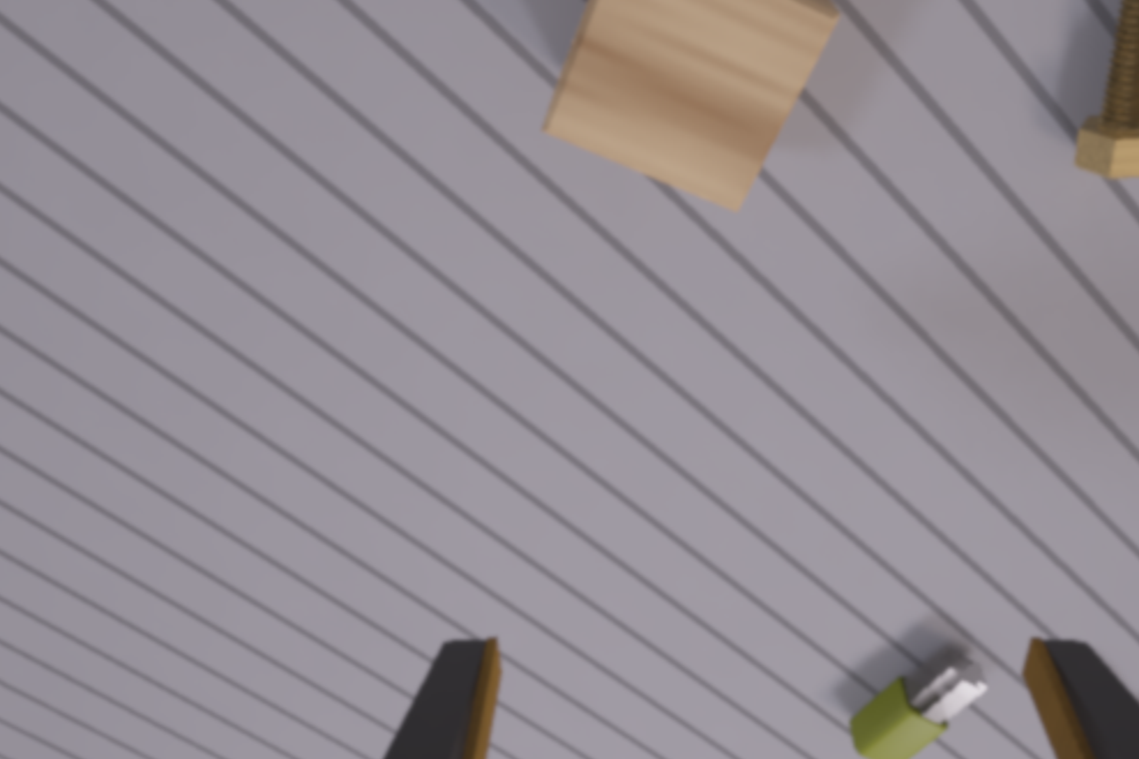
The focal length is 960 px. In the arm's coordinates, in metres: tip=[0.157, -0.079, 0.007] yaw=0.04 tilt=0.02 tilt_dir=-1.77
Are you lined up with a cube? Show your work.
Cube: pixel (688, 51)
Spot straight below the gripper: (719, 258)
Offset right in the picture ~ -0.007 m
Offset up in the picture ~ 0.046 m
Picture right, in the arm's axes = (cos(yaw), sin(yaw)) = (cos(0.04), sin(0.04)) = (0.999, 0.040)
Picture up, in the arm's axes = (-sin(yaw), cos(yaw)) = (-0.040, 0.999)
Move = offset right * picture right + offset up * picture up = -0.007 * (0.999, 0.040) + 0.046 * (-0.040, 0.999) = (-0.009, 0.046) m
Target = tip + move = (0.157, -0.079) + (-0.009, 0.046) = (0.148, -0.033) m
Length of the move = sqrt((-0.009)**2 + 0.046**2) = 0.047 m
Lined up (within 0.02 m)? 0.047 >= 0.02, so no
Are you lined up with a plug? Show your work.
Plug: pixel (916, 709)
Spot straight below the gripper: (719, 258)
Offset right in the picture ~ 0.049 m
Offset up in the picture ~ -0.115 m
Picture right, in the arm's axes = (cos(yaw), sin(yaw)) = (cos(0.04), sin(0.04)) = (0.999, 0.040)
Picture up, in the arm's axes = (-sin(yaw), cos(yaw)) = (-0.040, 0.999)
Move = offset right * picture right + offset up * picture up = 0.049 * (0.999, 0.040) + (-0.115) * (-0.040, 0.999) = (0.054, -0.113) m
Target = tip + move = (0.157, -0.079) + (0.054, -0.113) = (0.211, -0.192) m
Length of the move = sqrt(0.054**2 + (-0.113)**2) = 0.125 m
Lined up (within 0.02 m)? 0.125 >= 0.02, so no
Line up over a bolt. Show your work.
Bolt: pixel (1130, 86)
Spot straight below the gripper: (719, 258)
Offset right in the picture ~ 0.064 m
Offset up in the picture ~ 0.034 m
Picture right, in the arm's axes = (cos(yaw), sin(yaw)) = (cos(0.04), sin(0.04)) = (0.999, 0.040)
Picture up, in the arm's axes = (-sin(yaw), cos(yaw)) = (-0.040, 0.999)
Move = offset right * picture right + offset up * picture up = 0.064 * (0.999, 0.040) + 0.034 * (-0.040, 0.999) = (0.063, 0.037) m
Target = tip + move = (0.157, -0.079) + (0.063, 0.037) = (0.220, -0.042) m
Length of the move = sqrt(0.063**2 + 0.037**2) = 0.073 m
Lined up already (within 0.02 m)? 0.073 >= 0.02, so no
